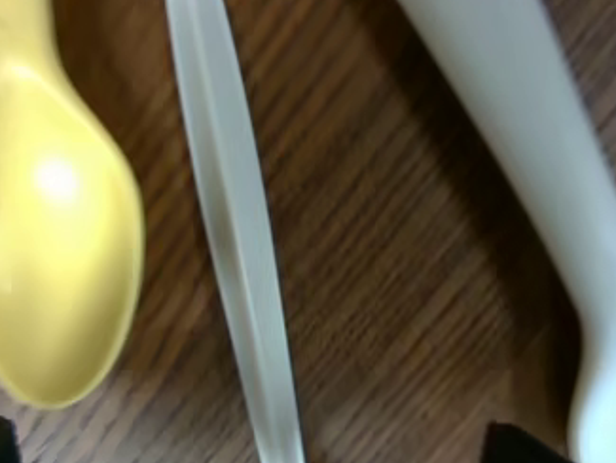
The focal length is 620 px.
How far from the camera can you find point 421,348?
0.367 feet

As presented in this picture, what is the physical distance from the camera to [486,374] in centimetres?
11.3

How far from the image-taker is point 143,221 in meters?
0.109

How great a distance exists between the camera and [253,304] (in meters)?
0.111

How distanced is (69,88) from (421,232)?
6.7 cm

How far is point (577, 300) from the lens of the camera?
0.359ft

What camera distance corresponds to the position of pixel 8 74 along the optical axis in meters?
0.102

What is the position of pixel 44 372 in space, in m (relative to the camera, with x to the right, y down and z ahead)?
(-0.047, 0.025, 0.107)

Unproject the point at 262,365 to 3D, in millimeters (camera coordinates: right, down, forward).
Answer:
(-8, 24, 112)

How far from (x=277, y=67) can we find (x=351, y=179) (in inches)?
0.91

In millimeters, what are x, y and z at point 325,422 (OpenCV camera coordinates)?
(3, 35, 114)

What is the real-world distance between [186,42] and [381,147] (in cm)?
3.8

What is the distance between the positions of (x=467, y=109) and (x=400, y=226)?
2.3 centimetres

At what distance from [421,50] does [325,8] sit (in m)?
0.018

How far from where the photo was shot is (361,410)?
0.113 meters

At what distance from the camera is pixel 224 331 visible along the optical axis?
0.111 m

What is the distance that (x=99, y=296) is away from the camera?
10.6 cm

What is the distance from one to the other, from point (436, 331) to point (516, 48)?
5.0 cm
